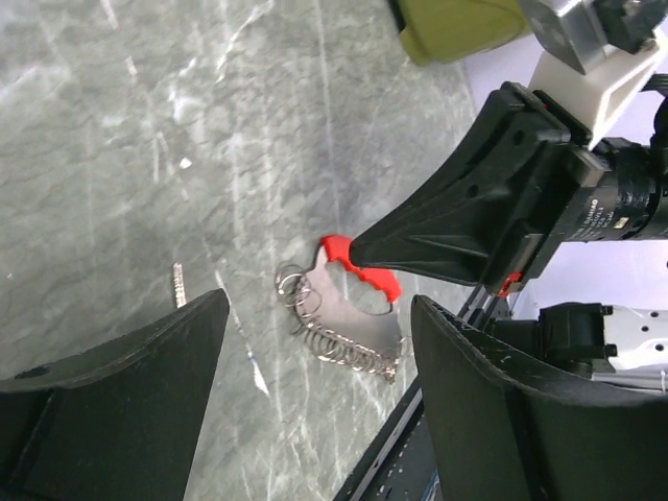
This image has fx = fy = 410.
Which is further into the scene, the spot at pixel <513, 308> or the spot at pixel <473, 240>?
the spot at pixel <513, 308>
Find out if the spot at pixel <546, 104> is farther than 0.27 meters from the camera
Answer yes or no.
no
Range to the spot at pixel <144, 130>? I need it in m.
about 0.220 meters
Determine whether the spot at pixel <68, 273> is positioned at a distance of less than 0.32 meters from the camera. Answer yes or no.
yes
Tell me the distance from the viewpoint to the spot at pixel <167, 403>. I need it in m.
about 0.100 meters
